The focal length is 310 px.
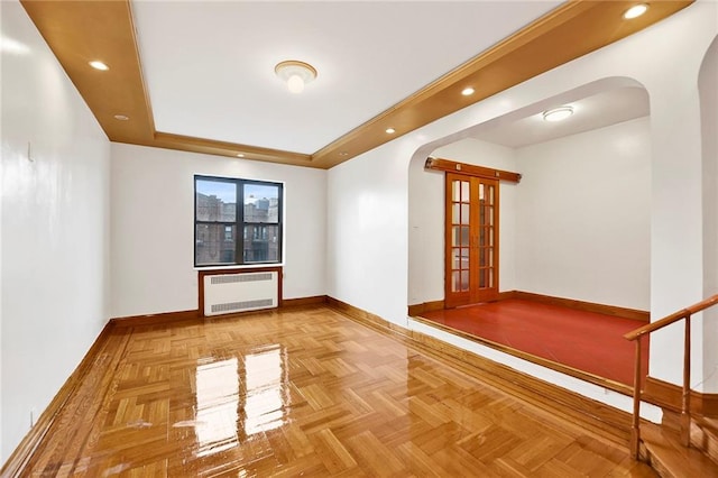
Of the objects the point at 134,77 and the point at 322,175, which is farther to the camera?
the point at 322,175

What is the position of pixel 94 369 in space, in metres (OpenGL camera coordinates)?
(-2.62, -1.29, -3.06)

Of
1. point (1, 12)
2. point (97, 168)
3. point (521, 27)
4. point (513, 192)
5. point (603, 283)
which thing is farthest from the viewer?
point (513, 192)

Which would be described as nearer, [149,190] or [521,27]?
[521,27]

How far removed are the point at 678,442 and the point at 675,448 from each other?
6cm

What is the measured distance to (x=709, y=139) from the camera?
5.93ft

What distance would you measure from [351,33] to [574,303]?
4.96 metres

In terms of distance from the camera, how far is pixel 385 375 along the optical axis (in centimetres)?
299

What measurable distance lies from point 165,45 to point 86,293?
2.56 meters

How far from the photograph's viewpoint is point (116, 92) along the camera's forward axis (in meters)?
2.88

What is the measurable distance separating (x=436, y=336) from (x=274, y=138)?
3535mm

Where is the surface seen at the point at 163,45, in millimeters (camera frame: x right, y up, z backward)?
(-1475, 1458, -2330)

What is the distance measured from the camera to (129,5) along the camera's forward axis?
1.83 m

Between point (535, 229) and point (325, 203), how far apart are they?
3854mm

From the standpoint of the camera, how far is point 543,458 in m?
1.87

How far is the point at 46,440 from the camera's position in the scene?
2018 mm

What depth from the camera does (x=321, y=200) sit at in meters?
6.14

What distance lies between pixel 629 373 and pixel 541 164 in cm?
381

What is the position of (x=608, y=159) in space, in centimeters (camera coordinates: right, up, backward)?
(359, 114, -445)

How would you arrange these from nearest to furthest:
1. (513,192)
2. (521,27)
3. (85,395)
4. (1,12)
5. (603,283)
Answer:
(1,12) → (521,27) → (85,395) → (603,283) → (513,192)

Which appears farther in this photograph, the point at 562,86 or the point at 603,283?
the point at 603,283

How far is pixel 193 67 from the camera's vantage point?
8.73ft

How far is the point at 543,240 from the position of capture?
5.26 metres
